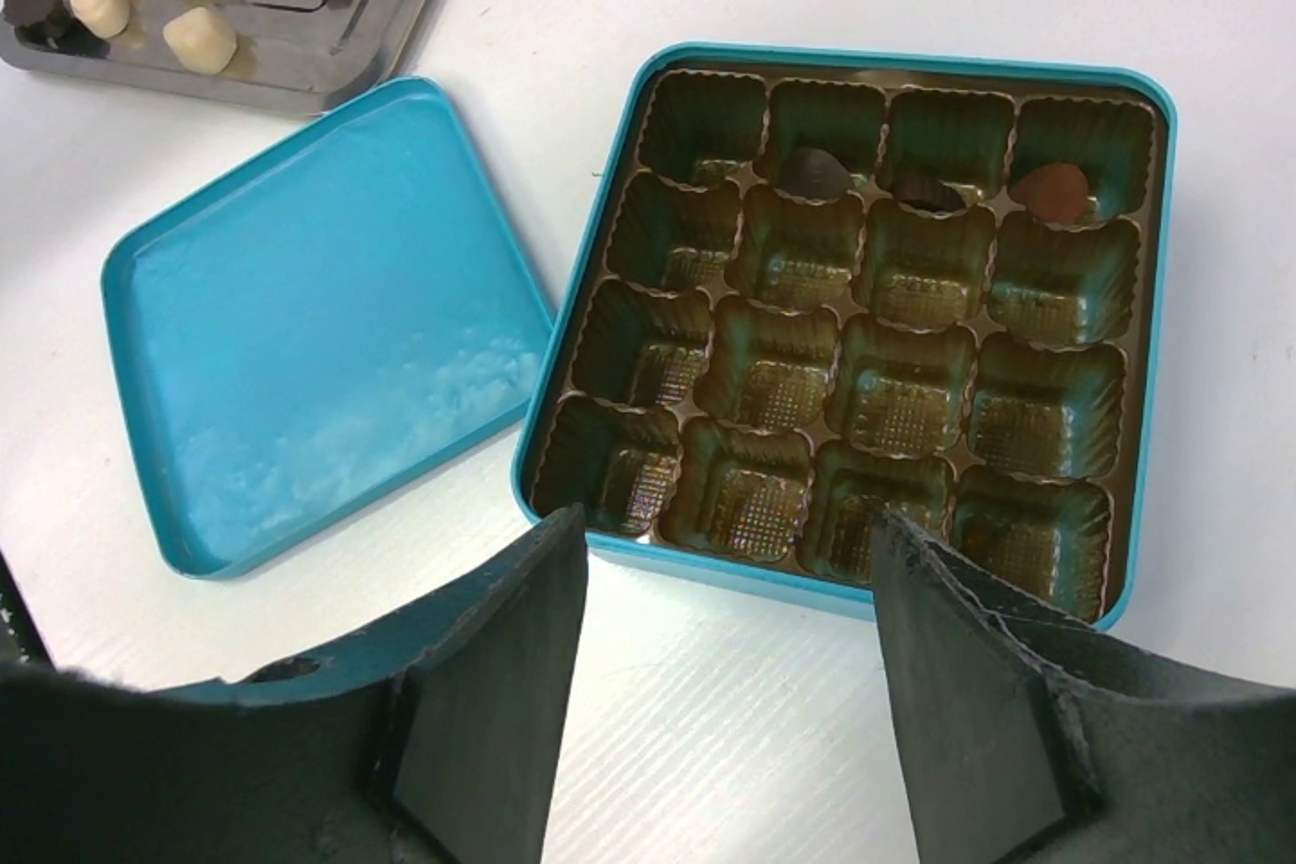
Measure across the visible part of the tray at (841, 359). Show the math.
True span ~ 18.0 cm
Edges: (567, 305), (1154, 354)
Span in pixels = sqrt((1154 - 567)**2 + (354 - 305)**2) = 589 px
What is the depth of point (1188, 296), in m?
0.28
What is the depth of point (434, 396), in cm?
31.9
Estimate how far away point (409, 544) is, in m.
0.30
